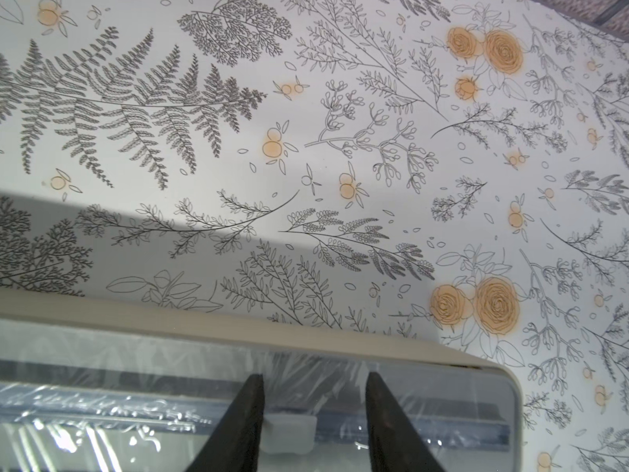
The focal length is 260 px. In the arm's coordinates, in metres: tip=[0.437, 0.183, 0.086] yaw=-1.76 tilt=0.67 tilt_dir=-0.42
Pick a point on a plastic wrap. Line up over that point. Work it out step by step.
Plastic wrap: pixel (46, 397)
Spot straight below the gripper: (307, 380)
Offset right in the image: about -0.092 m
Offset up in the image: about -0.002 m
Image right, in the arm's axes = (cos(yaw), sin(yaw)) = (cos(-1.76), sin(-1.76)) = (-0.188, -0.982)
Image up, in the arm's axes = (-sin(yaw), cos(yaw)) = (0.982, -0.188)
Move = offset right * image right + offset up * image up = -0.092 * (-0.188, -0.982) + (-0.002) * (0.982, -0.188) = (0.015, 0.091) m
New position = tip + move = (0.437, 0.183) + (0.015, 0.091) = (0.452, 0.274) m
Distance to move = sqrt(0.015^2 + 0.091^2) = 0.092 m
Already lined up (within 0.02 m)? 0.092 >= 0.02, so no
